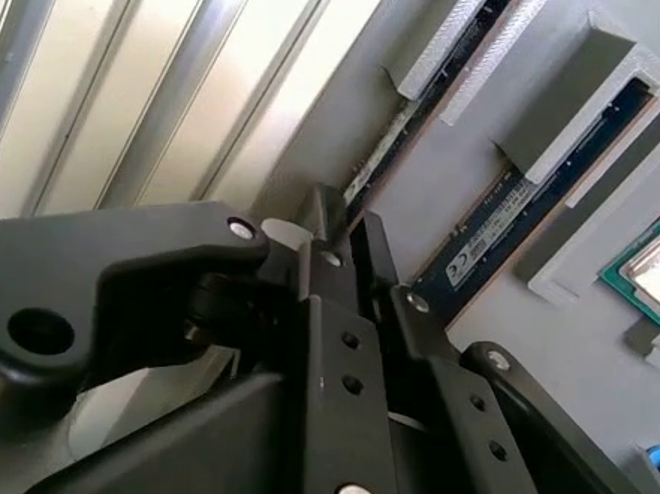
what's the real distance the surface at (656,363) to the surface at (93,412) Around 18.3 cm.
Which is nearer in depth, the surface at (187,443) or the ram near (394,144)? Pretty sure it's the surface at (187,443).
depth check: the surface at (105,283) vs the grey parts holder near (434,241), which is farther Farther: the grey parts holder near (434,241)
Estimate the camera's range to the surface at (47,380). The surface at (47,380) sits about 6.0 cm away.
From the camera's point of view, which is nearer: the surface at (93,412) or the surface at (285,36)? The nearer one is the surface at (285,36).
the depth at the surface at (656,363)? The camera is 17.7 cm from the surface at (656,363).
